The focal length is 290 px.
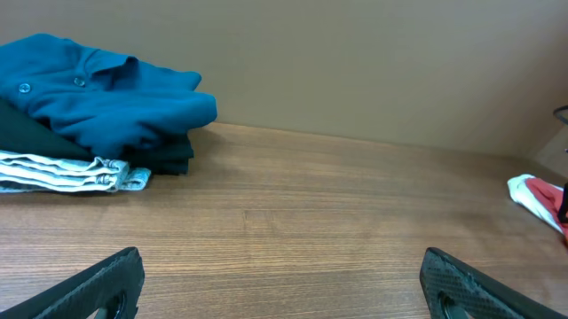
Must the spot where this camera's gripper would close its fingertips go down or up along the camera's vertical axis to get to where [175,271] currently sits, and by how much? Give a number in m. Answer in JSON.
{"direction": "down", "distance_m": 0.078}

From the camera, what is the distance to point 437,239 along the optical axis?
42.9 centimetres

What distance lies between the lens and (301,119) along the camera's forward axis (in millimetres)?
653

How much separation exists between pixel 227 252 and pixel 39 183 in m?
0.217

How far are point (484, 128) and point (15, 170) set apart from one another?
962mm

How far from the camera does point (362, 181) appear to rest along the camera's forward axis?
1.752 ft

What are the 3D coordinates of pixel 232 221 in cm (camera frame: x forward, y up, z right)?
(36.5, -7.8, -6.6)

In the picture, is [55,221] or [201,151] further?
[201,151]

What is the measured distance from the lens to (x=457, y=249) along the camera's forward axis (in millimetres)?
421

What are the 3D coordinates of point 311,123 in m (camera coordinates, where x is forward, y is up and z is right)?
(0.663, 0.084, 0.061)

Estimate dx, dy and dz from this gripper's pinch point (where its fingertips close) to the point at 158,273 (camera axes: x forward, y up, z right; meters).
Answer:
(0.184, -0.077, -0.122)

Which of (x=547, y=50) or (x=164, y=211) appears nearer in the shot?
(x=164, y=211)

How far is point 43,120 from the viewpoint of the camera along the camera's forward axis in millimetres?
327

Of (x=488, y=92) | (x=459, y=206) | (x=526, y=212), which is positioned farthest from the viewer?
(x=488, y=92)

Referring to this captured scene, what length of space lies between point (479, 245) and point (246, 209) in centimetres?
36.3

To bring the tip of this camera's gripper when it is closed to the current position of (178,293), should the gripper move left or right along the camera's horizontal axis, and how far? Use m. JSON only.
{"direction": "left", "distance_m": 0.097}

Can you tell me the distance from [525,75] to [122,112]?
2.887 feet

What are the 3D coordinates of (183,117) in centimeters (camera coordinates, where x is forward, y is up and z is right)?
(35.8, 5.3, -12.6)

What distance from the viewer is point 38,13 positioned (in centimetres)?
45.4

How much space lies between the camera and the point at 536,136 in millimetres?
833

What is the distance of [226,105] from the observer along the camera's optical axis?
60.1 cm

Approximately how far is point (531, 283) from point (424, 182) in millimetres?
240

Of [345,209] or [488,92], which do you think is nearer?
[345,209]

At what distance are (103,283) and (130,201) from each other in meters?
0.315

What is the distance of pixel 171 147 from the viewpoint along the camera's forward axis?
0.379m

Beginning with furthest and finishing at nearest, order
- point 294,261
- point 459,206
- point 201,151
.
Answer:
point 459,206, point 201,151, point 294,261

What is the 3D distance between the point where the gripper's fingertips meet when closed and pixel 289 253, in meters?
0.257
